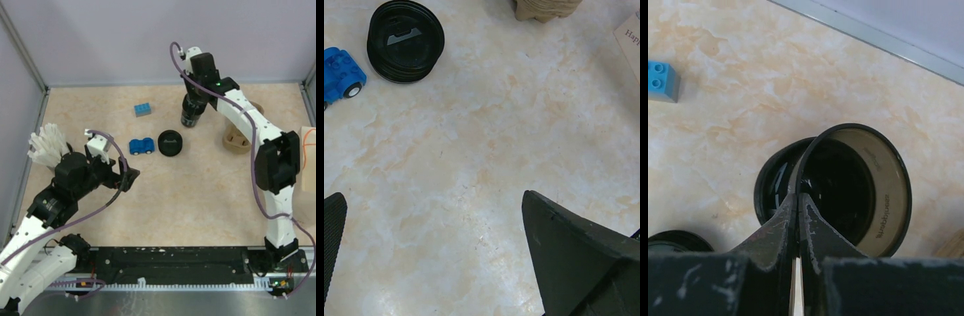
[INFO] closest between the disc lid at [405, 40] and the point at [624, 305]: the point at [624, 305]
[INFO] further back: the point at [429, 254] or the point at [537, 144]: the point at [537, 144]
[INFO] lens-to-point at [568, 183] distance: 447 millimetres
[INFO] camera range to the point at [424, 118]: 395 millimetres
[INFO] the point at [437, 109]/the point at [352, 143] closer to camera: the point at [352, 143]
